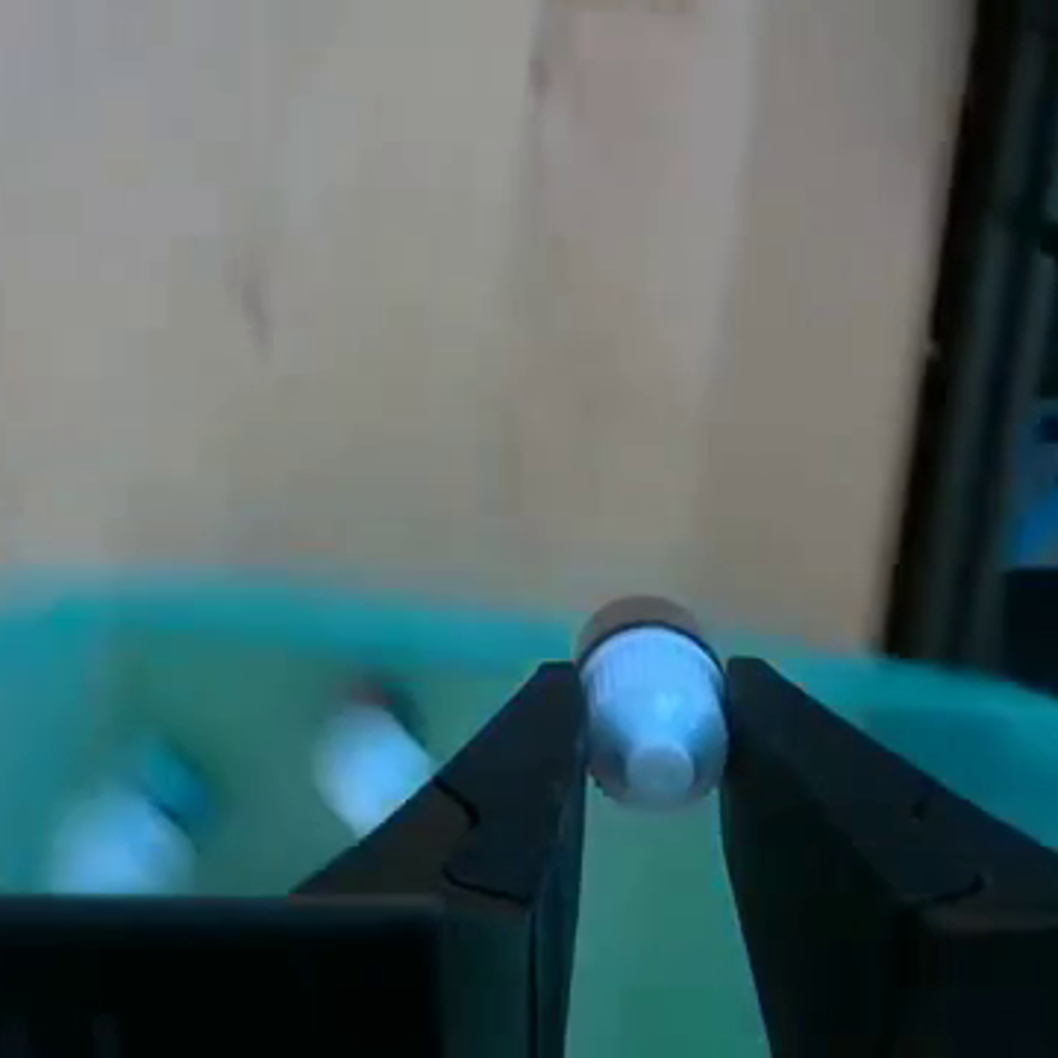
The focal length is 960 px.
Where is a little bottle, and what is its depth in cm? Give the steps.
Location: (648, 706)
Edges: (588, 710), (722, 696)
Span in the image = sqrt((722 - 588)^2 + (710 - 696)^2) = 135 px
Actual span: about 1.3 cm
Depth = focal length * actual span / span in the image = 960 * 1.3 / 135 = 9.2 cm
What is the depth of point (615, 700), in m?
0.091
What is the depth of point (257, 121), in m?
0.182
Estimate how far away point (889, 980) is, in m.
0.057
